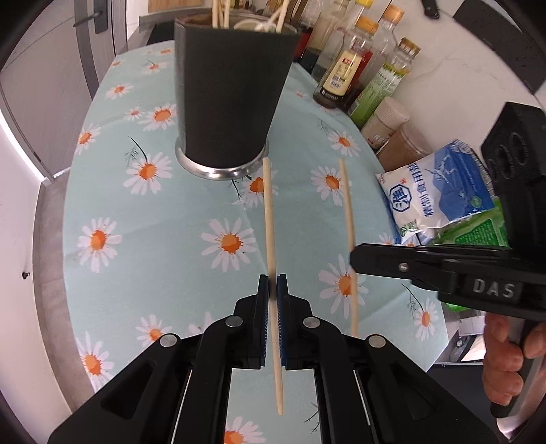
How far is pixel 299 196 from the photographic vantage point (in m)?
0.245

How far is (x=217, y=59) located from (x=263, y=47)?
3.3 centimetres

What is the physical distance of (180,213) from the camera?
0.201m

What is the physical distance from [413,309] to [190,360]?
0.284 m

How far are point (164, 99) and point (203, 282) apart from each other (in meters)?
0.290

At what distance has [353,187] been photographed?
0.905 feet

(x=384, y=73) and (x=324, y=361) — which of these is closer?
(x=324, y=361)

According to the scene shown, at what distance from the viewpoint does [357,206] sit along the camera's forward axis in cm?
26.4

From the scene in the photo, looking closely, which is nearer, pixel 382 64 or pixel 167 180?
pixel 167 180

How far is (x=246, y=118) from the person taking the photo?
0.168m

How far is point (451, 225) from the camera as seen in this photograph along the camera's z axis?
23.6 cm

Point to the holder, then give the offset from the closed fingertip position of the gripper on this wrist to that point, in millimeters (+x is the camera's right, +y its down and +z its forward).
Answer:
[232, 89], offset (-32, -141, 3)

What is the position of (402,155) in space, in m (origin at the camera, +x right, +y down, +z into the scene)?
(0.194, -0.111, 0.263)

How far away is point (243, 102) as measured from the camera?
150mm

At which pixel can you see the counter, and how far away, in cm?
(191, 212), 20.5 cm

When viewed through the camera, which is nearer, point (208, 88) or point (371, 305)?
point (208, 88)

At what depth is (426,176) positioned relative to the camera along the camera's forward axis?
0.764ft

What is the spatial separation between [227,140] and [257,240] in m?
0.103

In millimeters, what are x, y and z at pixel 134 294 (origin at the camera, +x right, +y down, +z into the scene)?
(-132, 61, 159)
